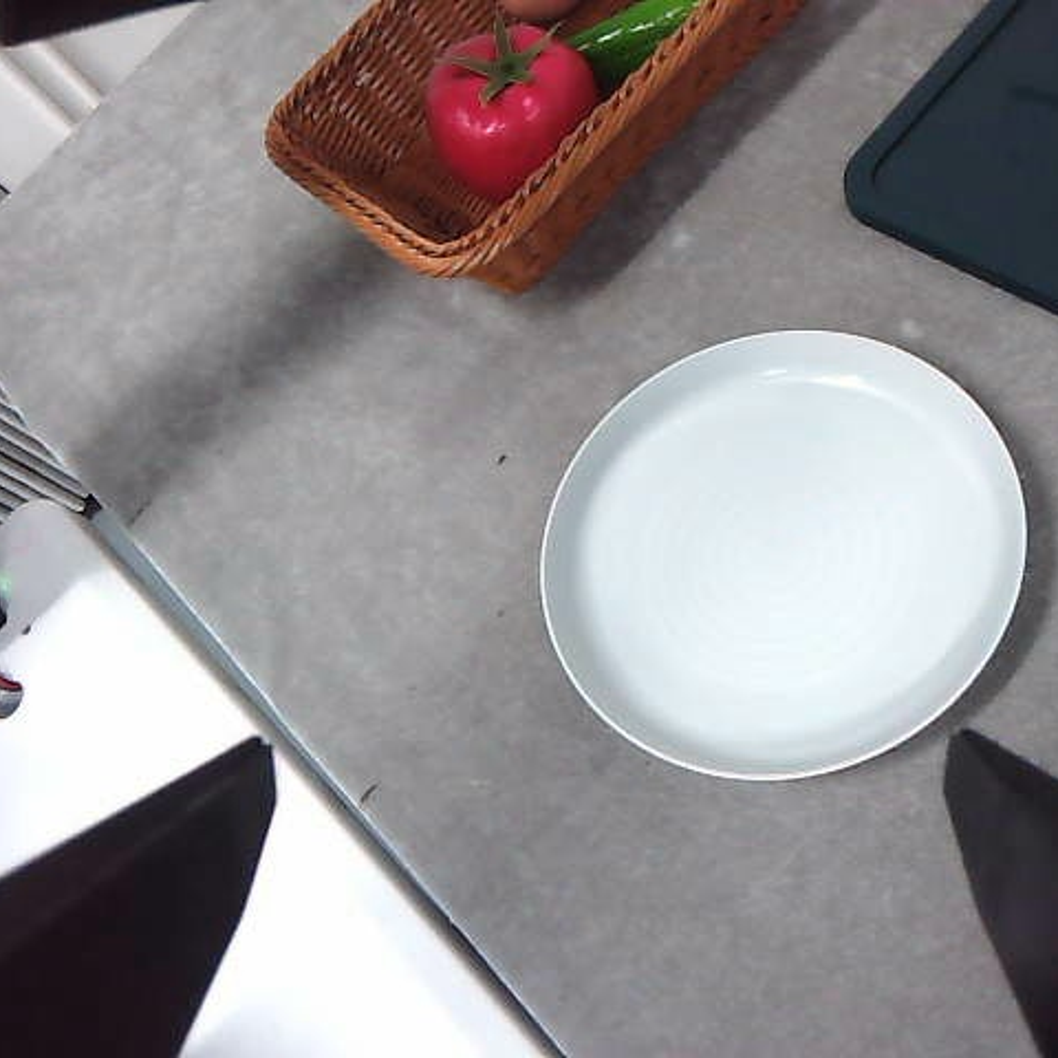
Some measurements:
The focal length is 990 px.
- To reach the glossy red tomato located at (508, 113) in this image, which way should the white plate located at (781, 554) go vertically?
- Up.
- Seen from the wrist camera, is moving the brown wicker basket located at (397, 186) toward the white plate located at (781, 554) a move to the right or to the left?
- Right.
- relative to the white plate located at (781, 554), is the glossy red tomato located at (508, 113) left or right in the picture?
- Left.
